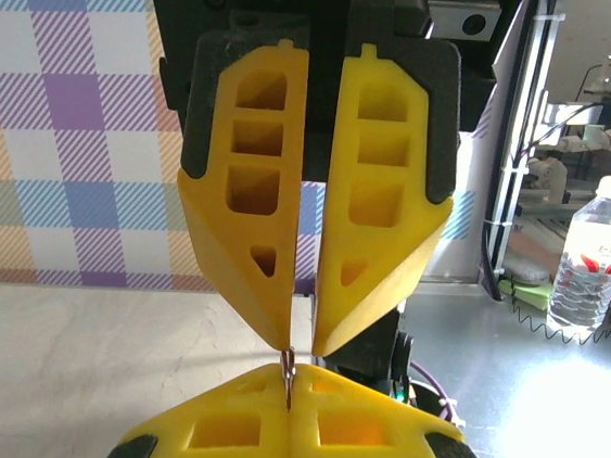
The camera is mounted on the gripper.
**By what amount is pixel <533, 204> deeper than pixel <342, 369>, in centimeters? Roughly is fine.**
Around 64cm, I think.

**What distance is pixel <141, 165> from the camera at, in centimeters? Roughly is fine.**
Pixel <141, 165> sits about 70cm away.

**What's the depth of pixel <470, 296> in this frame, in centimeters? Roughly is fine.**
Roughly 72cm.

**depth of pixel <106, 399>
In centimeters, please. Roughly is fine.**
Looks like 48cm.

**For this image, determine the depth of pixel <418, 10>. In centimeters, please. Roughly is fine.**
Estimated at 10cm.

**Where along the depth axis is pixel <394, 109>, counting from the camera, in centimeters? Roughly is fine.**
10cm.

